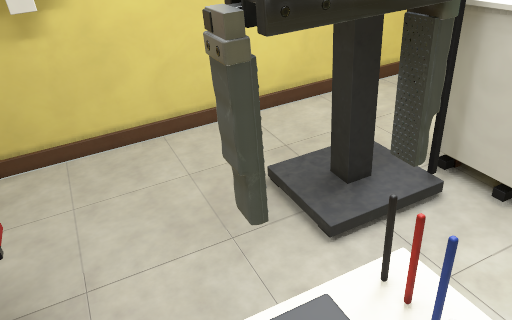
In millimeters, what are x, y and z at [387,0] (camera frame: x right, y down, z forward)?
(63, -76, 193)

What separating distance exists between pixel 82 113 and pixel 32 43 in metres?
0.456

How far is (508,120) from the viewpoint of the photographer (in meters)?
1.654

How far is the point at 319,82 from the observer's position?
9.928 feet

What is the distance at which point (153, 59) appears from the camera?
245.8 cm

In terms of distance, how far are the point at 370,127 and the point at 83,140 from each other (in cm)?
168.5

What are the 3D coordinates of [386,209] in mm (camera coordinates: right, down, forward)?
(560, 213, 1743)

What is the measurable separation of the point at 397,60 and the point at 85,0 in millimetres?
2372

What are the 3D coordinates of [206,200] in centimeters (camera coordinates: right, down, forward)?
(-24.2, 19.8, 198.8)

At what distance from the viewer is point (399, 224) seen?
1729 millimetres

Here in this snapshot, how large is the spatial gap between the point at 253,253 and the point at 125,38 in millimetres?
1481

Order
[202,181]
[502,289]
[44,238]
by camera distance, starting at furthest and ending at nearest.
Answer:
[202,181] > [44,238] > [502,289]

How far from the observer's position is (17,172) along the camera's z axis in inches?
92.58

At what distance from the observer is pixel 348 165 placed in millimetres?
1830

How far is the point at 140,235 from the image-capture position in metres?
1.794

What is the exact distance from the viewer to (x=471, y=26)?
1.685 meters

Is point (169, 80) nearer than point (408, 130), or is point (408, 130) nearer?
point (408, 130)

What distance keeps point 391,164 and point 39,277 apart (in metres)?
1.637

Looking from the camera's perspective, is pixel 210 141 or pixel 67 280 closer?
pixel 67 280

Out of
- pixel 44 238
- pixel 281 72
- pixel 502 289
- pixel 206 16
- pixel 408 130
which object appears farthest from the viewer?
pixel 281 72

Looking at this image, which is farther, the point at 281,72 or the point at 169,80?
the point at 281,72

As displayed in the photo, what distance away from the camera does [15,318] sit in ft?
4.746

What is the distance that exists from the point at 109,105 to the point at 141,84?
0.230 metres
